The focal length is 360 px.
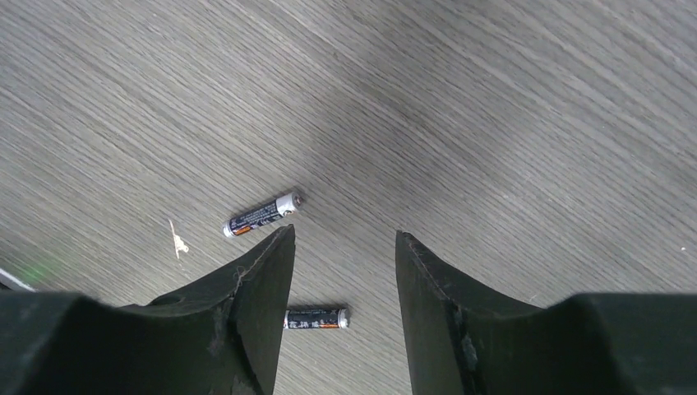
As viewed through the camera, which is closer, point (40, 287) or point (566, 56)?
point (566, 56)

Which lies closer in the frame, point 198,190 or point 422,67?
point 422,67

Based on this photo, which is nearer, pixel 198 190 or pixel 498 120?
pixel 498 120

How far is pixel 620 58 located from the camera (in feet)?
0.430

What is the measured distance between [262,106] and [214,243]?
3.16 inches

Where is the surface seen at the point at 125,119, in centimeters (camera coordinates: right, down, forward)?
(-11.2, -3.9, 17.6)

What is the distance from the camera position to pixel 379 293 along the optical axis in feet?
0.607

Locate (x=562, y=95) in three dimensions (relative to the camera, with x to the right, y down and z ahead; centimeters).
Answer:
(8.3, -4.1, 13.9)

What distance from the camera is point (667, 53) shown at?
5.05 inches

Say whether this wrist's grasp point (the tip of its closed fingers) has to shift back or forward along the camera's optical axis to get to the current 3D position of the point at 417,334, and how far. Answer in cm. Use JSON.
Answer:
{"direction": "back", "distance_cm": 5.1}

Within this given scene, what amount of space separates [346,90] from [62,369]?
13.7 cm

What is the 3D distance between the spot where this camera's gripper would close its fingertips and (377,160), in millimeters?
39

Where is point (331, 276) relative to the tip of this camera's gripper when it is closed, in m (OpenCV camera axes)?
(-0.007, 0.024, 0.037)

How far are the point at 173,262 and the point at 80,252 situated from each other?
63mm

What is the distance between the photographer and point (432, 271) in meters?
0.098

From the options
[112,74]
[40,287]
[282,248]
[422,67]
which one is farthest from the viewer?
[40,287]

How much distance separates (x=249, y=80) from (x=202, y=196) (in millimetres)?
65

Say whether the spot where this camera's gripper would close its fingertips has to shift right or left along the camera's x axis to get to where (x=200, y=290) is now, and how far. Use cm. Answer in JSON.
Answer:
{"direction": "left", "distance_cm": 3.2}

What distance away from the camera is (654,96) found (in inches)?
5.26

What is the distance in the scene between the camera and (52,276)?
223 millimetres

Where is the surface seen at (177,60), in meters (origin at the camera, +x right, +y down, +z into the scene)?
(-0.079, -0.063, 0.161)

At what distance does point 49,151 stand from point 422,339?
21.6 cm

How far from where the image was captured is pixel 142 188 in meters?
0.188

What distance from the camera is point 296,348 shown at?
0.208m

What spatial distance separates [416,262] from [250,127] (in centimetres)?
10.4

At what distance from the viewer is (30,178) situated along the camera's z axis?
0.199 metres

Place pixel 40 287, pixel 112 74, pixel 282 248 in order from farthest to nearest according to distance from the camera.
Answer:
pixel 40 287 → pixel 112 74 → pixel 282 248
